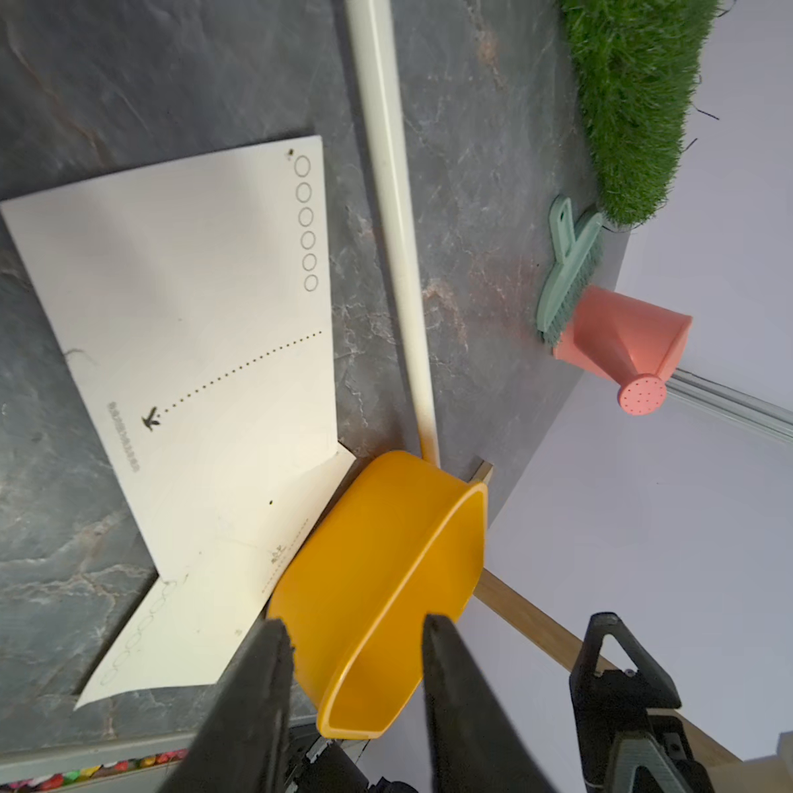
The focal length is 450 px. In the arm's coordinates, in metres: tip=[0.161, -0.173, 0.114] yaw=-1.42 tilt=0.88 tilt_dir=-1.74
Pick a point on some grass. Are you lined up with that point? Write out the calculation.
Grass: pixel (634, 39)
Where the gripper would land if lowered vertically: (120, 421)
Offset right in the picture ≈ 0.300 m
Offset up in the picture ≈ 0.077 m
Picture right, in the arm's axes = (cos(yaw), sin(yaw)) = (cos(-1.42), sin(-1.42)) = (0.150, -0.989)
Picture up, in the arm's axes = (-sin(yaw), cos(yaw)) = (0.989, 0.150)
Move = offset right · picture right + offset up · picture up = 0.300 · (0.150, -0.989) + 0.077 · (0.989, 0.150) = (0.121, -0.285) m
Goal = tip + move = (0.161, -0.173) + (0.121, -0.285) = (0.282, -0.458) m
Distance to move = √(0.121² + (-0.285)²) = 0.310 m
Lined up (within 0.02 m)? 0.310 ≥ 0.02, so no
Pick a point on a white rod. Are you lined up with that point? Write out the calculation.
White rod: pixel (392, 207)
Where the gripper would land if lowered vertically: (120, 421)
Offset right in the picture ≈ 0.116 m
Offset up in the picture ≈ 0.036 m
Picture right, in the arm's axes = (cos(yaw), sin(yaw)) = (cos(-1.42), sin(-1.42)) = (0.150, -0.989)
Picture up, in the arm's axes = (-sin(yaw), cos(yaw)) = (0.989, 0.150)
Move = offset right · picture right + offset up · picture up = 0.116 · (0.150, -0.989) + 0.036 · (0.989, 0.150) = (0.053, -0.109) m
Goal = tip + move = (0.161, -0.173) + (0.053, -0.109) = (0.214, -0.282) m
Distance to move = √(0.053² + (-0.109)²) = 0.121 m
Lined up (within 0.02 m)? 0.121 ≥ 0.02, so no
